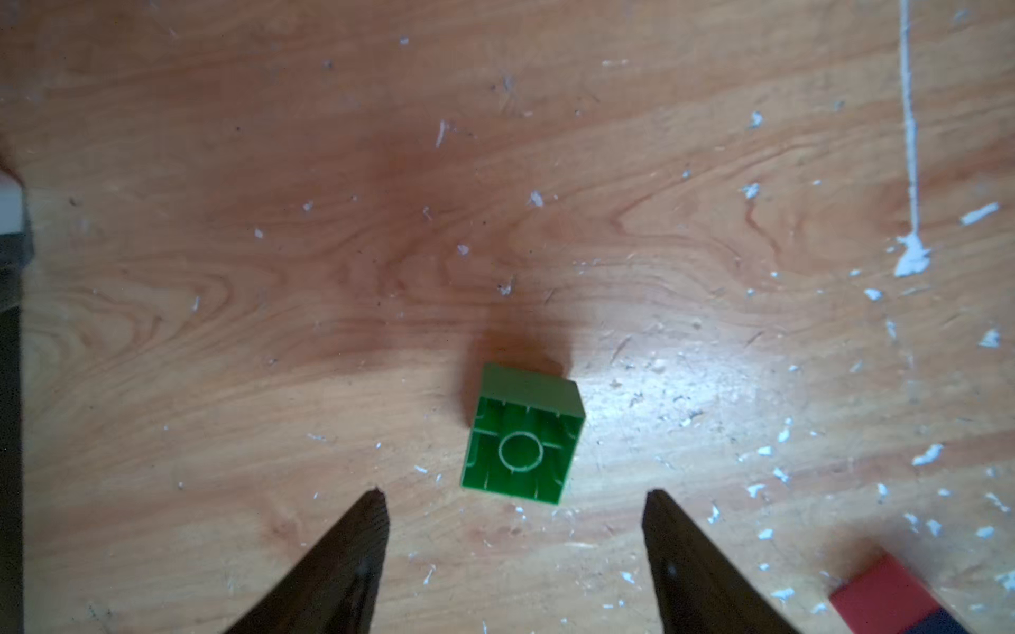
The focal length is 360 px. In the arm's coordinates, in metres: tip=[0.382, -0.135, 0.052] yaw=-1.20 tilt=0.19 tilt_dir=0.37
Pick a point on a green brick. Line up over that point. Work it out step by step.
Green brick: at (530, 412)
Going straight down, the gripper lands at: (513, 471)
Gap right in the picture ≈ 0.005 m
Gap up in the picture ≈ 0.016 m
Picture right, in the arm's axes = (cos(yaw), sin(yaw)) = (cos(-1.20), sin(-1.20)) = (0.362, -0.932)
Picture up, in the arm's axes = (-sin(yaw), cos(yaw)) = (0.932, 0.362)
Move = gap right × picture right + gap up × picture up = 0.005 × (0.362, -0.932) + 0.016 × (0.932, 0.362) = (0.017, 0.001) m
Goal = tip + move = (0.382, -0.135) + (0.017, 0.001) = (0.399, -0.134) m
Distance to move = √(0.017² + 0.001²) = 0.017 m
Lined up before the move (within 0.02 m)? 0.017 < 0.02, so yes
